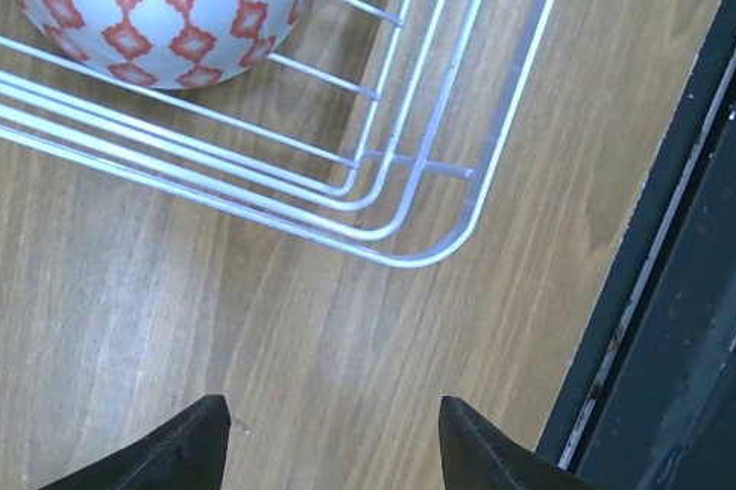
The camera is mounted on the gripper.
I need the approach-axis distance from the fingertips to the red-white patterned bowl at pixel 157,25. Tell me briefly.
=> Still 4 inches.
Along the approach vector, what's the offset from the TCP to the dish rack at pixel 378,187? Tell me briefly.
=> 4 inches ahead.
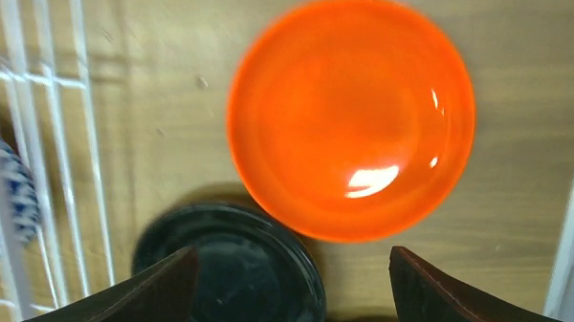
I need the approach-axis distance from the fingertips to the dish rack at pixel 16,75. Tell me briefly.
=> Still 6 inches.
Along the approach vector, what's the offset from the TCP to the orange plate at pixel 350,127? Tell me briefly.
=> 4 inches ahead.
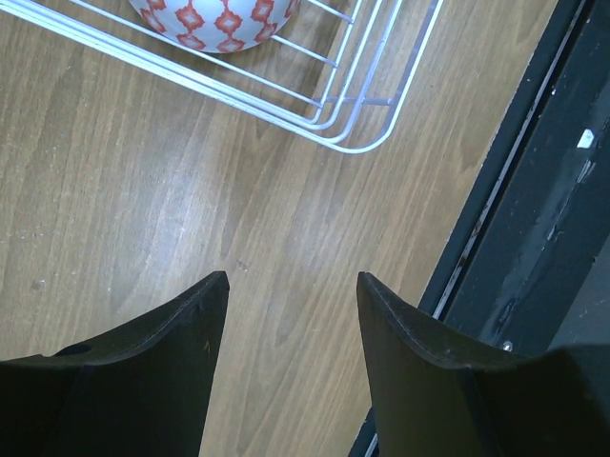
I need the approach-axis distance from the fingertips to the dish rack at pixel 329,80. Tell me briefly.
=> Still 7 inches.
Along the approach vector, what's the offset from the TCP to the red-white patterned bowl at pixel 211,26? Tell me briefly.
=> 5 inches ahead.
